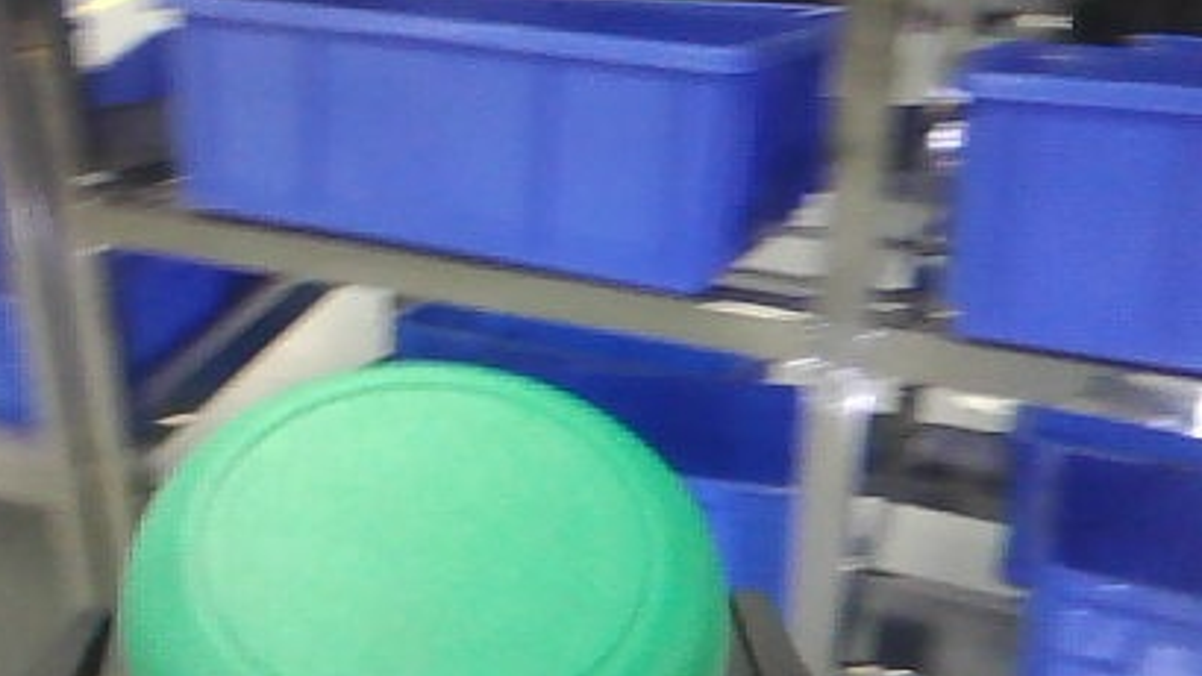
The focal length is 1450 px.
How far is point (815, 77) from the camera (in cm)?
109.3
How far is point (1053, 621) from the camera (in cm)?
116.8
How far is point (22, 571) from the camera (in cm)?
189.3
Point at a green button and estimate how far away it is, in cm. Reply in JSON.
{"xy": [430, 601], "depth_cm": 8.8}
